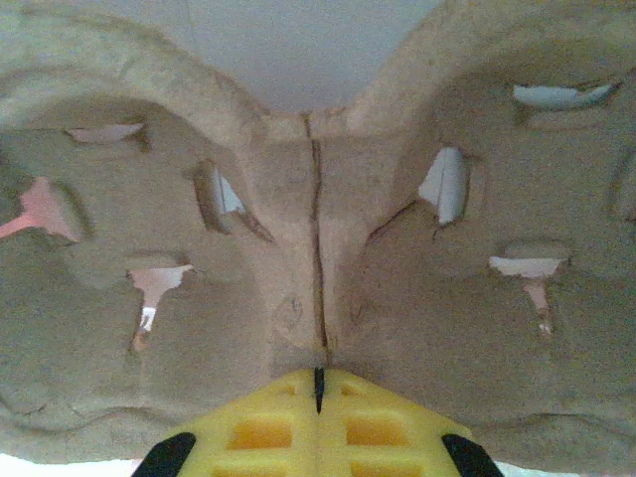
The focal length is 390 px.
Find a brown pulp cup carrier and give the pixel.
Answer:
(318,249)

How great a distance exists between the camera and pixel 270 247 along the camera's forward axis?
0.315 feet

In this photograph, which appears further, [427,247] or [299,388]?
[427,247]

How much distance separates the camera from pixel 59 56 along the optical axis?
6.5 centimetres

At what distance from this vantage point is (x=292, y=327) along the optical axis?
0.317 ft

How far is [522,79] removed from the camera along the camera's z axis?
0.087m

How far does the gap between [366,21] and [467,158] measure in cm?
4.2

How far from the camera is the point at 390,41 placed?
9.6 centimetres

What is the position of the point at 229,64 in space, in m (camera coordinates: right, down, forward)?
(-0.023, -0.047, 0.102)

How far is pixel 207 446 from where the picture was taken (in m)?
0.060

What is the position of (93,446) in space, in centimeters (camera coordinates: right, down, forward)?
(-6.7, 6.1, 11.6)

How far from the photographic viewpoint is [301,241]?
8.2cm

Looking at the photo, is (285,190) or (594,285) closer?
(285,190)

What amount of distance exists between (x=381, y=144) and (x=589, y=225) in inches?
2.85

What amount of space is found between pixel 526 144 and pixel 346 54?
0.051 meters

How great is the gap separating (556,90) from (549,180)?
0.022 m

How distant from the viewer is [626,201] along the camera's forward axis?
10.2 cm

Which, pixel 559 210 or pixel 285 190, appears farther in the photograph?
pixel 559 210
